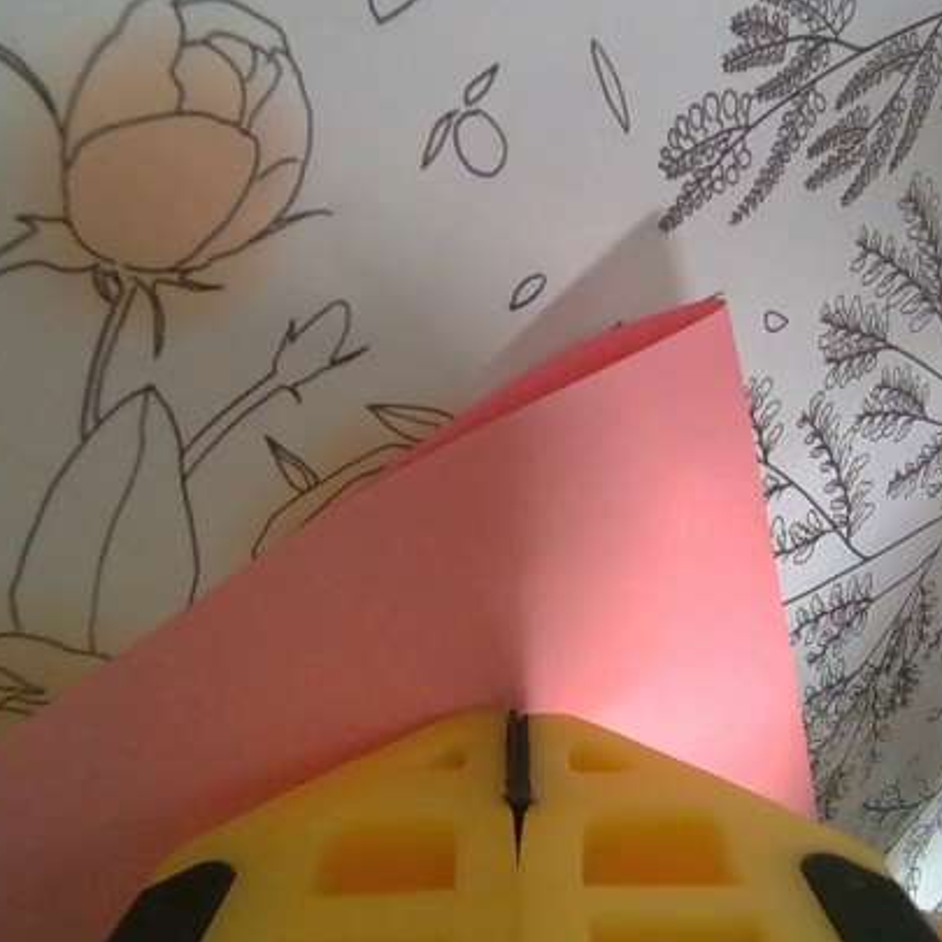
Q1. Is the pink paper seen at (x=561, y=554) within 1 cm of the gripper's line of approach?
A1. No

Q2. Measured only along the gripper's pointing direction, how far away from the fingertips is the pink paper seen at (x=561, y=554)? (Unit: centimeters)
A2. Still 0.6 cm.

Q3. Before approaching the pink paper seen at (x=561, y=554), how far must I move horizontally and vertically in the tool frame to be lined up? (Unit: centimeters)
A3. Shift 0.4 cm right and 2.1 cm up.

